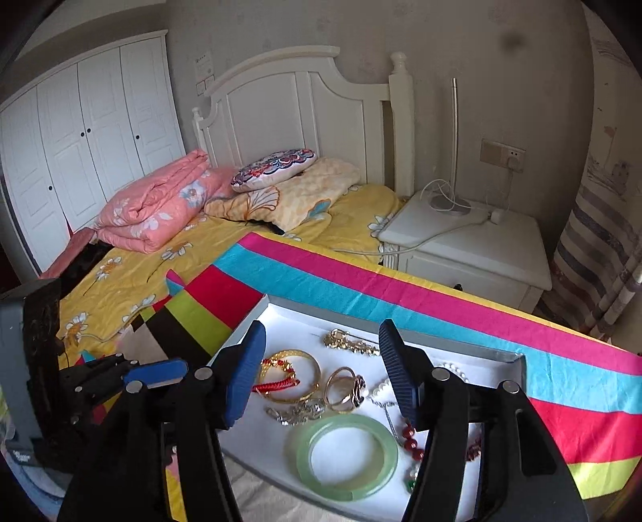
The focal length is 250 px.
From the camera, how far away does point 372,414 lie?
0.609 feet

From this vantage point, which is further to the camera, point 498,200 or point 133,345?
point 498,200

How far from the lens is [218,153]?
59.94 inches

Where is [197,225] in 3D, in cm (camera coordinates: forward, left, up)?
(98.1, 55.2, 17.6)

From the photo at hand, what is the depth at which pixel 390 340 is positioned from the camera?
0.102m

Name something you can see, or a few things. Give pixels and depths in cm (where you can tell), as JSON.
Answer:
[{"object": "nightstand", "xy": [474, 241], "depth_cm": 60.7}, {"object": "white headboard", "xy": [297, 105], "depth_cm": 97.8}, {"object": "gold brooch", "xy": [349, 343], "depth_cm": 24.1}, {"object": "gold bangle", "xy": [297, 374]}]

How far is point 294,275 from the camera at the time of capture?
0.355 meters

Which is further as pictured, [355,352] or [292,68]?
[292,68]

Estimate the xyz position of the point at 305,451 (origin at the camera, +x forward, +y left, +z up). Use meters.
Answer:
(0.151, 0.013, -0.145)

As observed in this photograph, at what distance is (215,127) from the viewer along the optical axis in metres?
1.382

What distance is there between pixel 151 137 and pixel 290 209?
5.863 feet

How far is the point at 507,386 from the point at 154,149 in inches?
94.31

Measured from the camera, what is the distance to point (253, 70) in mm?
958

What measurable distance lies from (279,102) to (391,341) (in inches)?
49.80

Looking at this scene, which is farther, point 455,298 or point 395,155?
point 395,155

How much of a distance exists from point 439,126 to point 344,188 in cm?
45.4

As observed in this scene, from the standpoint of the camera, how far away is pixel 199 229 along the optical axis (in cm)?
93.3

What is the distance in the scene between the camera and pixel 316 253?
0.390m
